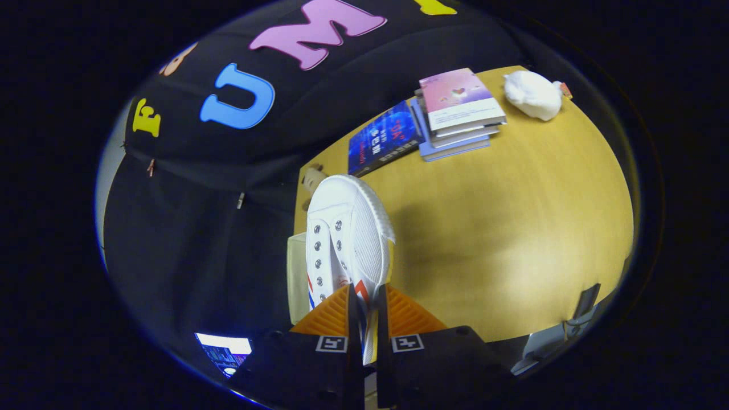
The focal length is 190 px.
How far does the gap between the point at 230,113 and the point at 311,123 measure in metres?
0.373

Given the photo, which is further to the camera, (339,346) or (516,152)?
(516,152)

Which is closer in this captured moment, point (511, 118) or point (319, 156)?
point (511, 118)

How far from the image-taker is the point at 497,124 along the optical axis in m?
0.264

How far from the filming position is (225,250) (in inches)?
31.50

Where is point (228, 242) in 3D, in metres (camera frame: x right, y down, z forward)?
(-0.794, 0.193, 0.828)

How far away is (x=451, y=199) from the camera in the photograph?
37.6 centimetres

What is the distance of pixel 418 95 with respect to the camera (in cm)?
42.5

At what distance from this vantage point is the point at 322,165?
0.790 metres

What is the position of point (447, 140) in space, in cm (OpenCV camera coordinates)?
(17.1, -18.0, 35.6)

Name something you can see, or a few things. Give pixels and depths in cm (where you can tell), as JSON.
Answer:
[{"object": "table", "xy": [512, 228], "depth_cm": 27.4}, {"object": "black wall", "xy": [199, 239]}, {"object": "white shoe", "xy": [347, 239]}, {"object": "blue book", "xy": [385, 139], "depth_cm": 47.1}]

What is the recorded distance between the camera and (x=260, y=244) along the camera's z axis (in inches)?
37.65

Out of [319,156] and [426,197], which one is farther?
[319,156]

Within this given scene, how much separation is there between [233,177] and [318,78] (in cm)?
79.6

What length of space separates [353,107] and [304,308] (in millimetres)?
778

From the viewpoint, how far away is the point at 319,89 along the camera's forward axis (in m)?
0.501

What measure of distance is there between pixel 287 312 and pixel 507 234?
1.193m

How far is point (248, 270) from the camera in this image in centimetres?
85.8
